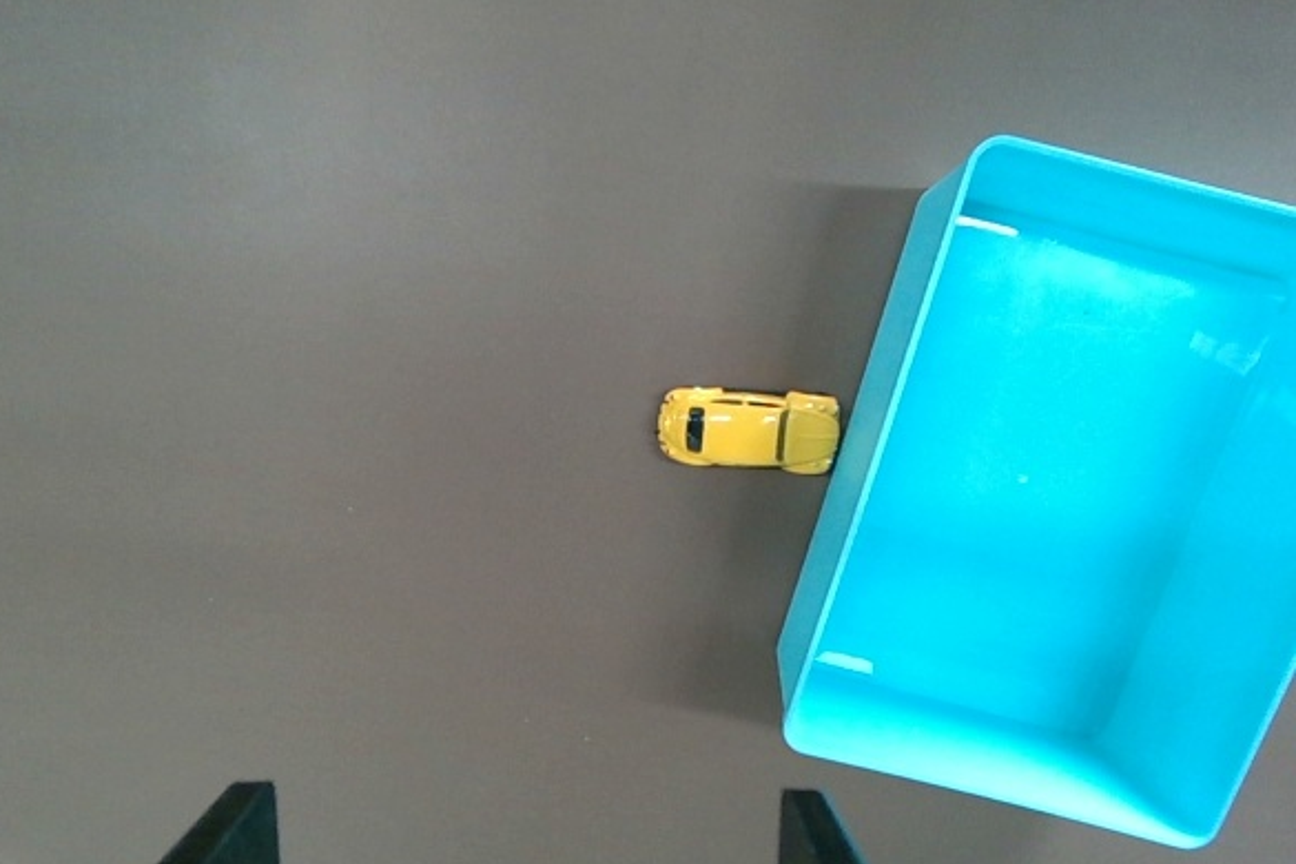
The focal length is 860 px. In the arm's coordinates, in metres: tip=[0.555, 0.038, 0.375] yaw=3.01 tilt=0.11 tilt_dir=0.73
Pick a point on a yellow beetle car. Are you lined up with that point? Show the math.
Yellow beetle car: pixel (707, 426)
Spot straight below the gripper: (611, 472)
Gap right in the picture ≈ 0.057 m
Gap up in the picture ≈ 0.032 m
Picture right, in the arm's axes = (cos(yaw), sin(yaw)) = (cos(3.01), sin(3.01)) = (-0.991, 0.131)
Picture up, in the arm's axes = (-sin(yaw), cos(yaw)) = (-0.131, -0.991)
Move = gap right · picture right + gap up · picture up = 0.057 · (-0.991, 0.131) + 0.032 · (-0.131, -0.991) = (-0.061, -0.024) m
Goal = tip + move = (0.555, 0.038) + (-0.061, -0.024) = (0.494, 0.014) m
Length of the move = √((-0.061)² + (-0.024)²) = 0.066 m
Lined up (within 0.02 m)? 0.066 ≥ 0.02, so no
